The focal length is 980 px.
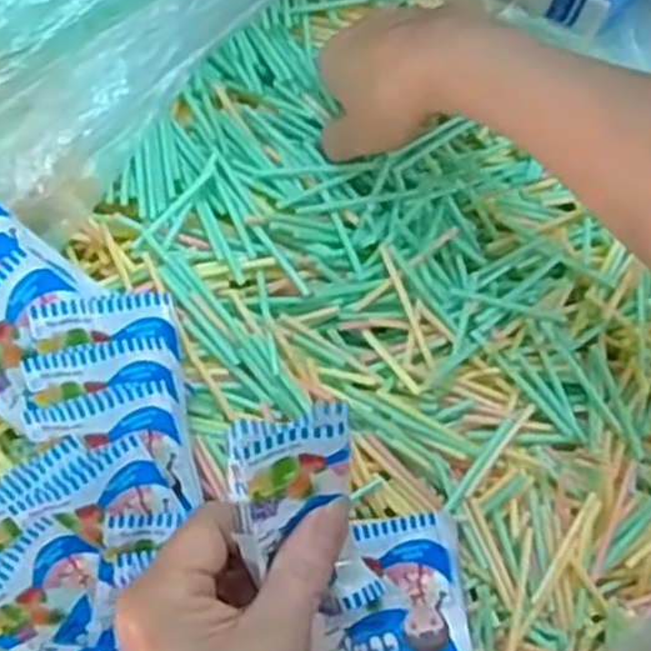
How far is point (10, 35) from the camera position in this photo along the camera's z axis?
0.479 m

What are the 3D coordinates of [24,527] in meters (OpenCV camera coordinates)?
(-0.130, 0.088, 0.419)

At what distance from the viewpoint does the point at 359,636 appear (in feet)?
1.449

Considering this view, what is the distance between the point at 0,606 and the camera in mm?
420

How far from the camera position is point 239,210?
1.600ft

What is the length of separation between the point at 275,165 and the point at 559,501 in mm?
222

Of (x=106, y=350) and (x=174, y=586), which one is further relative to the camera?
(x=106, y=350)

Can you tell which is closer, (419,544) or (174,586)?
(174,586)

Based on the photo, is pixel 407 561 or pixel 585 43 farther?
pixel 585 43

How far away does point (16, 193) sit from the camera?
45.4 cm

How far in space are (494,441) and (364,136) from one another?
15.8 centimetres

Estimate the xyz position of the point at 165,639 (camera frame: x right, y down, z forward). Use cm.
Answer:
(-5.5, 10.8, 33.5)

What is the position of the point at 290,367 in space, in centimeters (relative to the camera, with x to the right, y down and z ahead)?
(-1.7, 2.0, 46.5)

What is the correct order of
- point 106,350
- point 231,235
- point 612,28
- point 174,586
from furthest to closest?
point 612,28, point 231,235, point 106,350, point 174,586

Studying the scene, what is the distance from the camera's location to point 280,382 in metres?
0.462

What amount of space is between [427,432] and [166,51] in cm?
22.1

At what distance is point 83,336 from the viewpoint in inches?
17.23

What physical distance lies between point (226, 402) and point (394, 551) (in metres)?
0.104

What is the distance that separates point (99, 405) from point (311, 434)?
0.127m

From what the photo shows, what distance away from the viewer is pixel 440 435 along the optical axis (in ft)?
1.551

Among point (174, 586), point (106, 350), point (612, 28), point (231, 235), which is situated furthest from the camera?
point (612, 28)

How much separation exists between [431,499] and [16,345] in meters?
0.205

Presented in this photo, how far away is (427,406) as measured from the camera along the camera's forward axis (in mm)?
473
